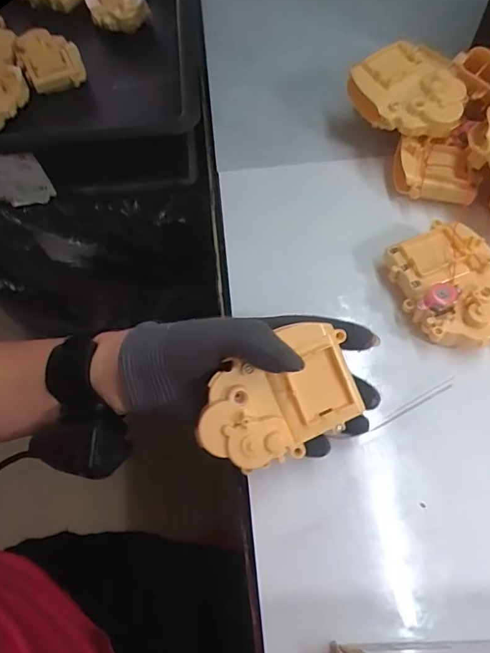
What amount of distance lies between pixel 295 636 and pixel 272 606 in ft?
0.066

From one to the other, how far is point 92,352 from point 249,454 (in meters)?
0.125

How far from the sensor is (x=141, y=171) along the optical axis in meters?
0.480

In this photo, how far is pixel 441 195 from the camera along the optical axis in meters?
0.396

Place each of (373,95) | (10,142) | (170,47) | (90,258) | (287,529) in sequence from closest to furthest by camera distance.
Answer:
(287,529) < (373,95) < (10,142) < (90,258) < (170,47)

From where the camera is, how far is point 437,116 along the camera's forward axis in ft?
1.266

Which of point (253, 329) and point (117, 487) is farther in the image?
point (117, 487)

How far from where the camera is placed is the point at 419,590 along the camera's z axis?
0.935 feet

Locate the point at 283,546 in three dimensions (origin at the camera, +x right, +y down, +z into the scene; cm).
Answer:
(2.4, 13.7, 29.3)

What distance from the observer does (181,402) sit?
12.34 inches

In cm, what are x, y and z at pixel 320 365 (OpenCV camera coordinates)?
(4.5, 2.3, 28.0)

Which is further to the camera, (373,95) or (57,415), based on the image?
(373,95)

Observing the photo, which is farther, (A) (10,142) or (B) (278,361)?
(A) (10,142)

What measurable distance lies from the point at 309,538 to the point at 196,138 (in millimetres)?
360

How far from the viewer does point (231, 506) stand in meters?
0.550

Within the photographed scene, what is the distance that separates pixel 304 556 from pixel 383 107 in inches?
13.52

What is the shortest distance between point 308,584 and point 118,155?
0.397 m

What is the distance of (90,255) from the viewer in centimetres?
59.2

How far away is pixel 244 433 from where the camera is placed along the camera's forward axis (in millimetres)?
272

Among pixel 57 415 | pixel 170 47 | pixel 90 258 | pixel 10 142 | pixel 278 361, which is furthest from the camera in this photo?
pixel 170 47

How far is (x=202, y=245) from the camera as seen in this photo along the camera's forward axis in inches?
21.51

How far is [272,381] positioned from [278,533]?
98mm

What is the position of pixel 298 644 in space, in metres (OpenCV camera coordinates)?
(0.031, 0.185, 0.272)
